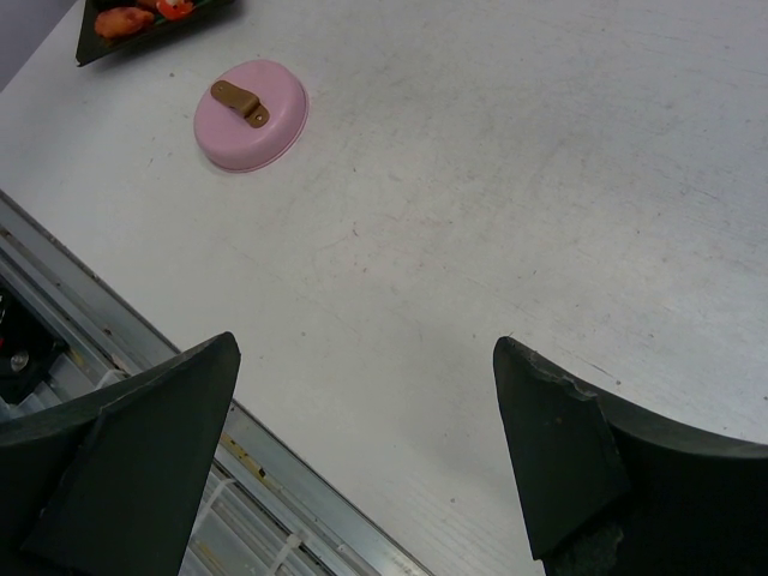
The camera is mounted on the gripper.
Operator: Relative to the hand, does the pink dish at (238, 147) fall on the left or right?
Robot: Left.
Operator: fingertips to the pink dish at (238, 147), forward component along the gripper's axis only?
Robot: 11 inches.
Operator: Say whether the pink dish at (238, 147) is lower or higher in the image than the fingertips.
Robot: Higher.
